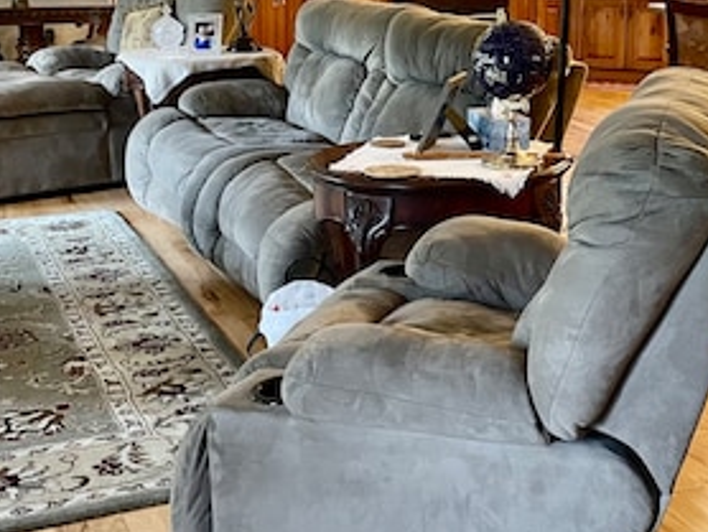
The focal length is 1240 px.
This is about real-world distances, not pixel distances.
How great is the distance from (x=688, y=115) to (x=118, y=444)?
68.8 inches

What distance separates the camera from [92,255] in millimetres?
4779

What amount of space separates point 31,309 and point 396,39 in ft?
5.08

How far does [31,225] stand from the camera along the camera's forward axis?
17.2 ft

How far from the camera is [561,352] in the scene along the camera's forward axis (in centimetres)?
197

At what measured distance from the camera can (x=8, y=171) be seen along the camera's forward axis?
5.62 meters

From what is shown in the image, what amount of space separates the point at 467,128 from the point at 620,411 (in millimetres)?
1658

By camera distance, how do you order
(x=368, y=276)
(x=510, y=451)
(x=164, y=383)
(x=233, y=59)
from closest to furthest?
1. (x=510, y=451)
2. (x=368, y=276)
3. (x=164, y=383)
4. (x=233, y=59)

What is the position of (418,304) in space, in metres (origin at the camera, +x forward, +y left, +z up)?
(2.61, -0.14, -0.08)

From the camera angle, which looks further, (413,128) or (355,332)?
(413,128)

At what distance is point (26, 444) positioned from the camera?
316 cm

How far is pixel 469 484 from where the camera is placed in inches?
82.7

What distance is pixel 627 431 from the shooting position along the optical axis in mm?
2045

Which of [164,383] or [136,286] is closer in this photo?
[164,383]

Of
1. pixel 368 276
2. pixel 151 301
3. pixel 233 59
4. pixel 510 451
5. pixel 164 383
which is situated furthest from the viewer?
pixel 233 59

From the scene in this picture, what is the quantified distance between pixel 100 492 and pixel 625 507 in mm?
1322

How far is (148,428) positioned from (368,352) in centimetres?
127

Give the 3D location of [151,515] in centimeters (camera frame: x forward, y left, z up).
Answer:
(281, 44, -54)

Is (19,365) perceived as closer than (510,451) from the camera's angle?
No

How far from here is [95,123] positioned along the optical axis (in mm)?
5826

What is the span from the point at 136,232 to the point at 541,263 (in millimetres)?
2821

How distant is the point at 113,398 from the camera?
343cm

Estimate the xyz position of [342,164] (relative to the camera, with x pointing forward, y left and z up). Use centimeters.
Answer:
(332, 3, 27)
